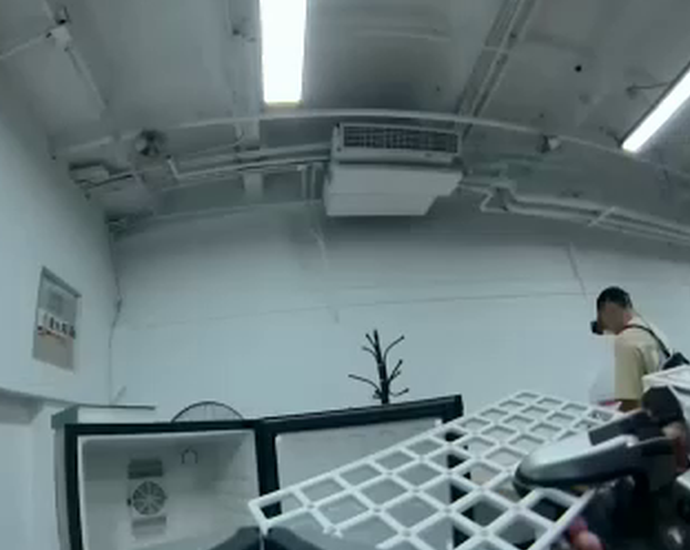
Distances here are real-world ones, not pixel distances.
Judging from the image, how far is pixel (218, 273) from pixel (94, 451)?
2.09 m.

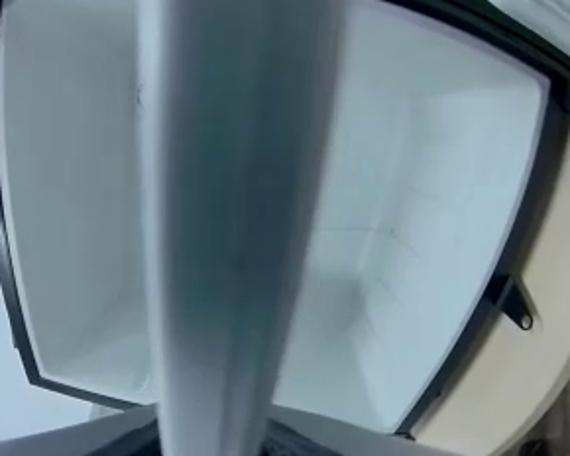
Judging from the image, how far is pixel (458, 260) from pixel (396, 223)?
0.14 m.

